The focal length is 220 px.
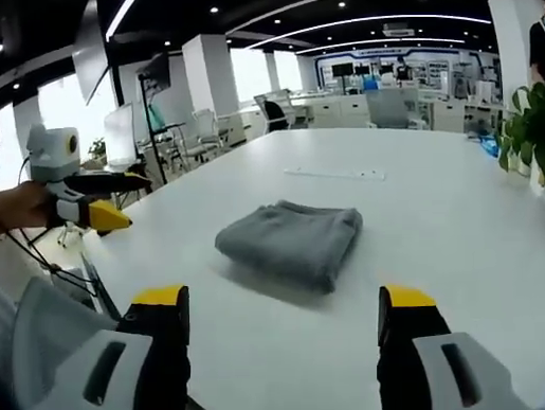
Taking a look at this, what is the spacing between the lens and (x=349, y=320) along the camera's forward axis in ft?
0.755

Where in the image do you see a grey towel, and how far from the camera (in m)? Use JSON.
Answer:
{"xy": [293, 242], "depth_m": 0.310}

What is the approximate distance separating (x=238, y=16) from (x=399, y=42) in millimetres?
4785

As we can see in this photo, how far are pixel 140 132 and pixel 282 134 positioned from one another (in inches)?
163.11

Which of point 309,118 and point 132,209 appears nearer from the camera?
point 132,209

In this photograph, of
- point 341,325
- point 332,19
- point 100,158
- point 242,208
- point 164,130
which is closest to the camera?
point 341,325

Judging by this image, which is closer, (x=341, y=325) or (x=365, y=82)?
(x=341, y=325)

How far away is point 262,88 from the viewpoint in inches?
227.67

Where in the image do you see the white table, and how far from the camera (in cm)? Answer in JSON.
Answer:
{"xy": [436, 185], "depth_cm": 43.0}

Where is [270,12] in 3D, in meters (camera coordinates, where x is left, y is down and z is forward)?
(0.073, -3.846, 3.278)

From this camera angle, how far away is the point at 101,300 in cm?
33.1

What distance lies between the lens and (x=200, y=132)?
340.3 cm

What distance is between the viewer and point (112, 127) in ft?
2.614

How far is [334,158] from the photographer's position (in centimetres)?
71.2

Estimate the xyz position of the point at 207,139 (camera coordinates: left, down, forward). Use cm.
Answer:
(101.7, -101.7, 331.5)

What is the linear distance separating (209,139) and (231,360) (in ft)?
11.358

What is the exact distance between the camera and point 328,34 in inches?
198.79

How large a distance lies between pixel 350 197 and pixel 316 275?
27.1 centimetres

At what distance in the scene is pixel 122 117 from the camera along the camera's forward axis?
730 millimetres
